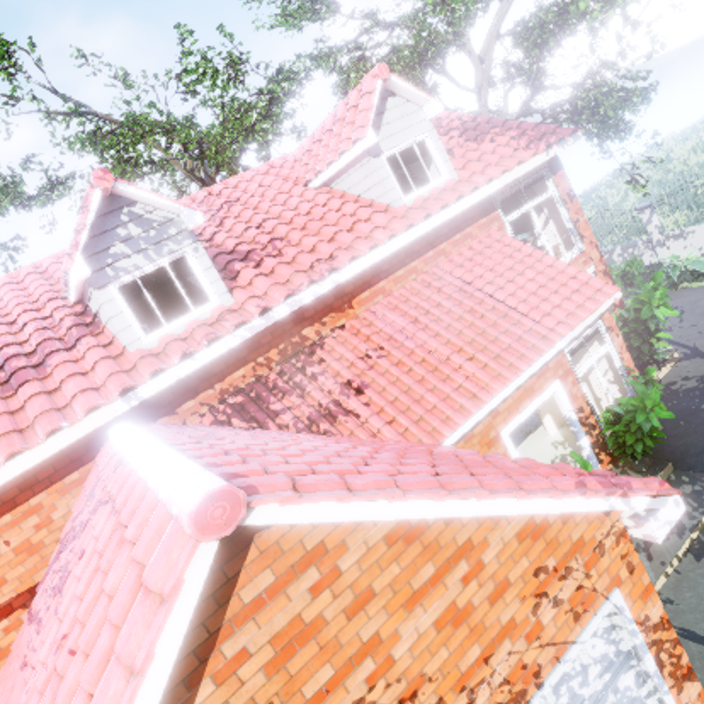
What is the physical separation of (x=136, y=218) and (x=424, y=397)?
5642 mm

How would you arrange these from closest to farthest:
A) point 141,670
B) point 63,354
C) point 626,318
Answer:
point 141,670 → point 63,354 → point 626,318

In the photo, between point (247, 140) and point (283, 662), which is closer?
point (283, 662)

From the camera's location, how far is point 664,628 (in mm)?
5359

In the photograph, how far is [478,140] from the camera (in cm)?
1386

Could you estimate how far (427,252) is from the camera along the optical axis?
1170 centimetres

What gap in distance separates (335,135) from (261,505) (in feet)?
34.6

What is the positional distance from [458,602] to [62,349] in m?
7.94

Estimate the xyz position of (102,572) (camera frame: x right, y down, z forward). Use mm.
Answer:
(-2015, 1772, 4505)

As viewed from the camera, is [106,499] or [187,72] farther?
[187,72]

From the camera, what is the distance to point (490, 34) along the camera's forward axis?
20981mm

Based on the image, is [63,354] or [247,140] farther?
[247,140]

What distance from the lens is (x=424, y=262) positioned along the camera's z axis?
38.2ft

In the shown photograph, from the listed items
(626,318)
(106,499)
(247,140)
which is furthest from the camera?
(247,140)

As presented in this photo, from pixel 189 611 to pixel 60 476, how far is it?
6332 mm

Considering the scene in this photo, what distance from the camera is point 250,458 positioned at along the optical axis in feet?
15.2

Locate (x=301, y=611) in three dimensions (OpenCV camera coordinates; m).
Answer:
(-0.33, 1.70, 3.67)

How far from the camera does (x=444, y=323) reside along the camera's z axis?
10557 mm

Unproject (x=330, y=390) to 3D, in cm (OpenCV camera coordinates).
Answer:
(-37, 65, 956)

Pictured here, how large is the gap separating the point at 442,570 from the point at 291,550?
127cm

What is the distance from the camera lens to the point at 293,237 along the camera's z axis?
11163 mm

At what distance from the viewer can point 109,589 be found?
400 centimetres

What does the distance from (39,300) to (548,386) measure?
1015cm
